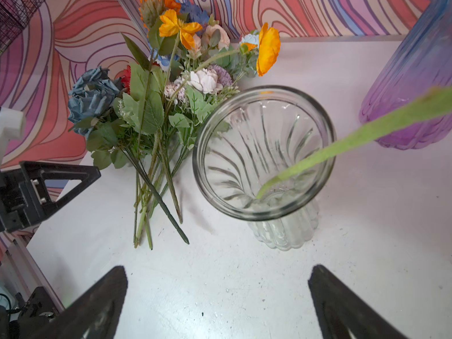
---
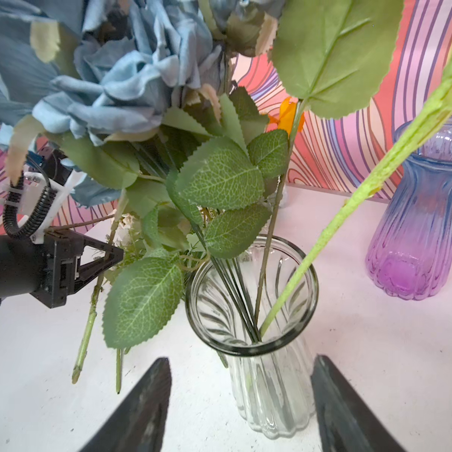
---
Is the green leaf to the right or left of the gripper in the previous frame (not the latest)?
left
